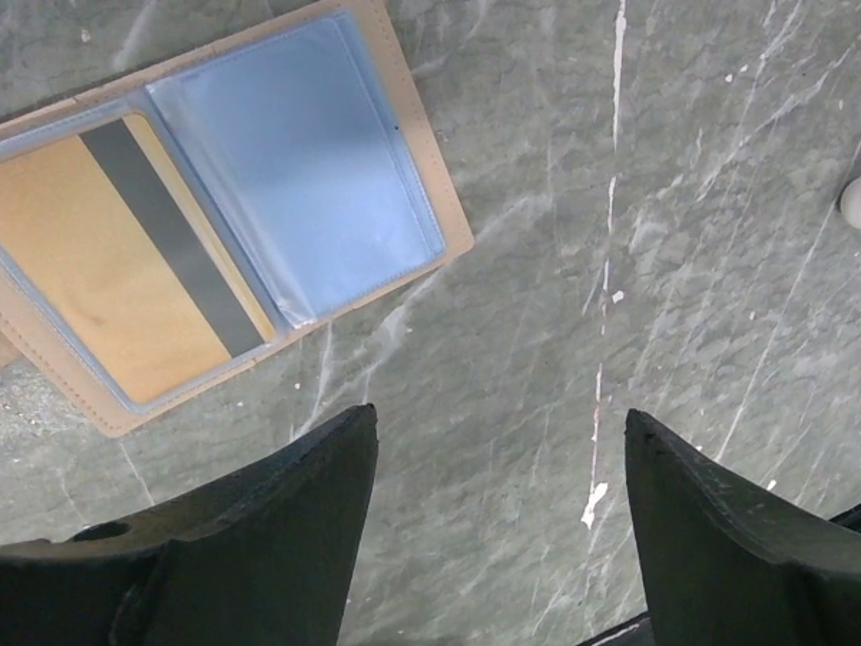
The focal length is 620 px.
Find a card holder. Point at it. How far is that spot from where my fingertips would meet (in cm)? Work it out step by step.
Where the fingertips would meet: pixel (498, 420), depth ≈ 14.9 cm
Card holder: pixel (194, 215), depth ≈ 21.1 cm
Ahead = object depth - fingertip depth = 21.1 - 14.9 = 6.2 cm
Right of the fingertips ≈ -10.7 cm
Down from the fingertips ≈ -6.3 cm
Distance = √(ahead² + right² + down²) = √(6.2² + (-10.7)² + (-6.3)²) = 13.9 cm
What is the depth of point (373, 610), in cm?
32.5
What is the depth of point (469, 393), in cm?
30.2
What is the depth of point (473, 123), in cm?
25.3
